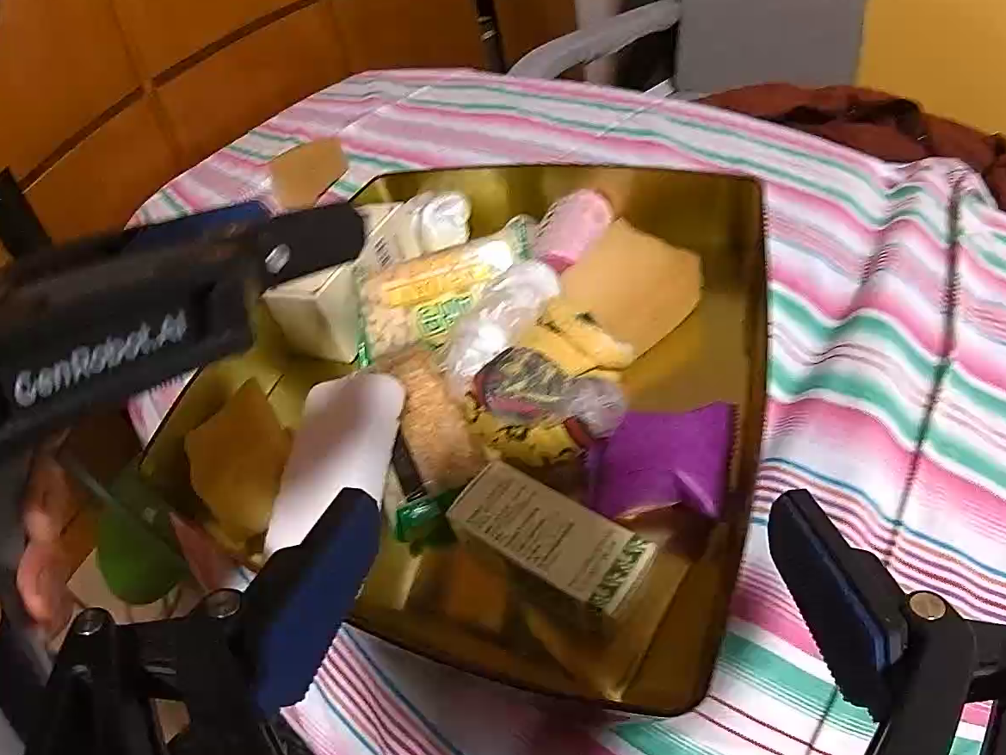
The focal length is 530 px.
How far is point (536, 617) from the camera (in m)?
0.191
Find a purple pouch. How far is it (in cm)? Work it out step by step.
Position in the image: (658, 461)
Edge pixels: (586, 461), (729, 461)
Size in the image = 729 - 586 = 143 px
Real size ≈ 5.7 cm
Distance = focal length * real size / size in the image = 530 * 5.7 / 143 = 21.1 cm
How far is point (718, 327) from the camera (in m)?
0.284
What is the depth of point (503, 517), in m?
0.179
